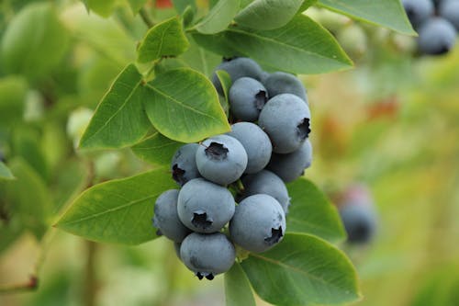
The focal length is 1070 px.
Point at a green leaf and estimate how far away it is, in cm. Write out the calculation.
Position in the image: (285, 42)
Edge pixels: (193, 35), (349, 59)
Size in the image = sqrt((349 - 193)^2 + (59 - 35)^2) = 158 px
Real size ≈ 4.3 cm
Depth = focal length * real size / size in the image = 1070 * 4.3 / 158 = 29.1 cm
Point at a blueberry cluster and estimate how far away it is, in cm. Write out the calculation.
Position in the image: (238, 173)
Edge pixels: (192, 270), (285, 73)
Size in the image = sqrt((285 - 192)^2 + (270 - 73)^2) = 218 px
Real size ≈ 5.5 cm
Depth = focal length * real size / size in the image = 1070 * 5.5 / 218 = 27.0 cm
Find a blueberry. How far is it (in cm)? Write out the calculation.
Position in the image: (285, 122)
Edge pixels: (284, 94), (287, 153)
Size in the image = sqrt((287 - 284)^2 + (153 - 94)^2) = 59 px
Real size ≈ 1.5 cm
Depth = focal length * real size / size in the image = 1070 * 1.5 / 59 = 27.2 cm
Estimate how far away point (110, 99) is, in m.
0.276
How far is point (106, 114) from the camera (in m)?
0.275
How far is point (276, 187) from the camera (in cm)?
27.7
